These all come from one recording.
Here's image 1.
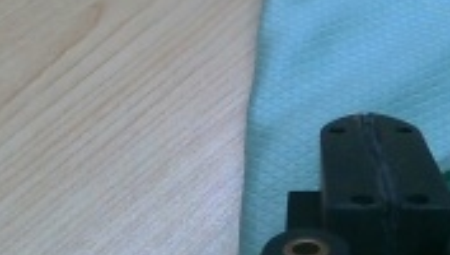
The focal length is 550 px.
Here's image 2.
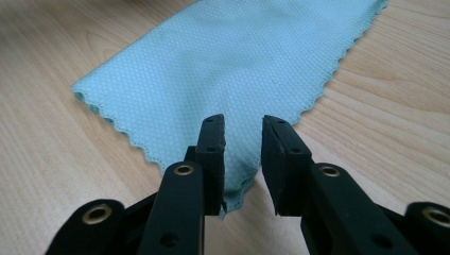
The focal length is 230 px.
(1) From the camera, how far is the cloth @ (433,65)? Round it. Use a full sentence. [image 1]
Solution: The distance between the camera and the cloth @ (433,65) comes out to 0.16 m.
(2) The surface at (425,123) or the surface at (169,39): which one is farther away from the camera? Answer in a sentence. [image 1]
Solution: Of the surface at (425,123) and the surface at (169,39), the camera is farther from the surface at (169,39).
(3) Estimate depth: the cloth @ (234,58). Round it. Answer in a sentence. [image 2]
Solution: Looking through the camera, the cloth @ (234,58) is about 0.16 m away.
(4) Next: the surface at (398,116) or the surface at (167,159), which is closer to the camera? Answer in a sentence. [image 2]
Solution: Of the two, the surface at (398,116) and the surface at (167,159), the one nearest the camera is the surface at (167,159).
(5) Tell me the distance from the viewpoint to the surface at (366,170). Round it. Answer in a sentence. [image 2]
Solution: By my estimate, the surface at (366,170) is 0.12 m from the camera.
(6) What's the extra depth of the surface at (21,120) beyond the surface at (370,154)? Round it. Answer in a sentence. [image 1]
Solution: How much farther the surface at (21,120) is than the surface at (370,154) from the camera: 0.08 m.
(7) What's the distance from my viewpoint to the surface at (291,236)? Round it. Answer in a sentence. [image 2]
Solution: Looking through the camera, the surface at (291,236) is about 0.11 m away.
